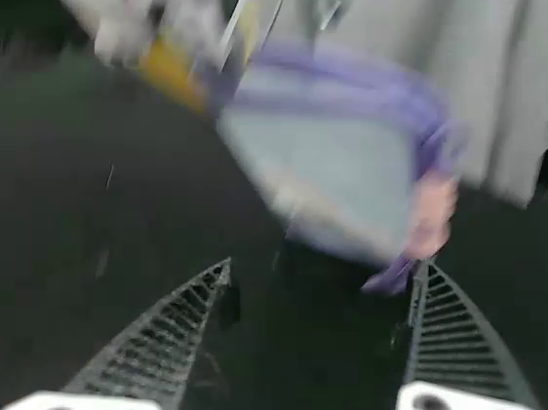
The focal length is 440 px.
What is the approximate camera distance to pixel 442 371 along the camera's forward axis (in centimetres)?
8.4

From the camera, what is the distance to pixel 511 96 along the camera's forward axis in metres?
0.539

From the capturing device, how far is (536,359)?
0.309m

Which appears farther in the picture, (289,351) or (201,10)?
(289,351)

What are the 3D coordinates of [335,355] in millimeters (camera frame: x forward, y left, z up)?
(307, -42, -103)

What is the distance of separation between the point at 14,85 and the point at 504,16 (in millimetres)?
584

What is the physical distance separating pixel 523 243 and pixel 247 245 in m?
0.236

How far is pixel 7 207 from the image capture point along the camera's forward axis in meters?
0.393

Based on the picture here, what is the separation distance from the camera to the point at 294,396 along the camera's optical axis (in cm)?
28.7

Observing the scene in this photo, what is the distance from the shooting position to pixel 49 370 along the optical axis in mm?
291

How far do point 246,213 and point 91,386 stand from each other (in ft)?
1.043

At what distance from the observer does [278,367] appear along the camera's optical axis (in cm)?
30.0

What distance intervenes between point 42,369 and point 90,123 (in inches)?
11.21

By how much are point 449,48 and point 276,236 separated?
340 mm

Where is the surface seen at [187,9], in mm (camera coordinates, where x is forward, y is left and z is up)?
(156, 31, 70)

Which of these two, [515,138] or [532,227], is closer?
[532,227]

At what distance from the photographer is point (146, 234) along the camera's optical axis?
37.6cm

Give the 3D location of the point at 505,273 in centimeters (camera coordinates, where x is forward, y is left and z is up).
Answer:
(36.0, -18.7, -5.5)

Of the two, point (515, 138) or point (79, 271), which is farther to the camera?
point (515, 138)

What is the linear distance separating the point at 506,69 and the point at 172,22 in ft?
1.599

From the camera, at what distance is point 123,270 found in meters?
0.349

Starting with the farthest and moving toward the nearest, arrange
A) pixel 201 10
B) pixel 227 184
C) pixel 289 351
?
pixel 227 184
pixel 289 351
pixel 201 10

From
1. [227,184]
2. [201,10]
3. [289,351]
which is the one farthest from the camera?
[227,184]
